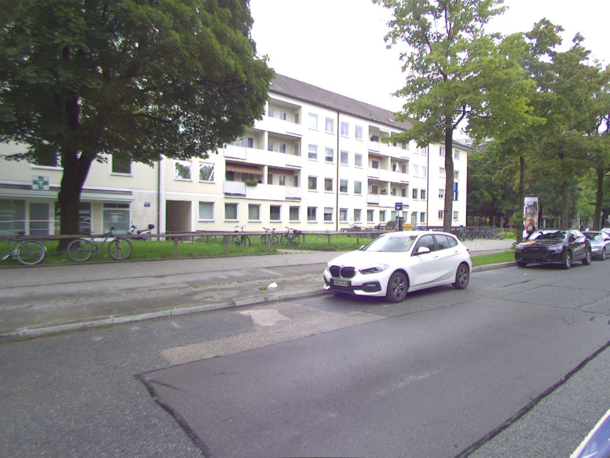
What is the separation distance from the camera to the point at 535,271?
498 inches

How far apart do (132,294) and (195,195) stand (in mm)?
22298

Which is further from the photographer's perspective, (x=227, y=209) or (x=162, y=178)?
(x=227, y=209)

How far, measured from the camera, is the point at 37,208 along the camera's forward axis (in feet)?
76.0

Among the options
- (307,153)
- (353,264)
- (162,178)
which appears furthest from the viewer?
(307,153)

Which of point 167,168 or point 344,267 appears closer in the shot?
point 344,267

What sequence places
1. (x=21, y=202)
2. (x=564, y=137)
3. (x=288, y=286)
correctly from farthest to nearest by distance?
(x=21, y=202)
(x=564, y=137)
(x=288, y=286)

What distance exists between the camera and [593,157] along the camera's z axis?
22.7 metres

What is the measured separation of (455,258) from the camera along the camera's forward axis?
909 cm

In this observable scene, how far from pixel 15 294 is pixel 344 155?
3949cm

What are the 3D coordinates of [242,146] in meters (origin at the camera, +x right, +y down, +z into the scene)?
(-5.17, -6.58, 31.72)

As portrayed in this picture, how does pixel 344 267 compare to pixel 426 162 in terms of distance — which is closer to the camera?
pixel 344 267

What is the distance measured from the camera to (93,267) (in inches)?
427

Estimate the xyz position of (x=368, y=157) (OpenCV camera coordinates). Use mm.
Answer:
(7074, -7752, 41971)

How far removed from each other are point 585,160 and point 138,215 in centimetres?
2841

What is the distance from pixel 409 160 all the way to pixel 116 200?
34155mm

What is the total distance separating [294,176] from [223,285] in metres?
28.5

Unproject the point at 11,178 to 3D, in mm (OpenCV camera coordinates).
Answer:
(-16753, -2813, 22340)

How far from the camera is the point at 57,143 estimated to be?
10369 mm

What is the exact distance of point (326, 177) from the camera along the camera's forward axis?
38.7 metres

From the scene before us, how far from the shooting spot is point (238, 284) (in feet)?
30.3

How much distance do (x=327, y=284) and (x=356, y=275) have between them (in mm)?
1097

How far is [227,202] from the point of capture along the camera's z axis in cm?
3121
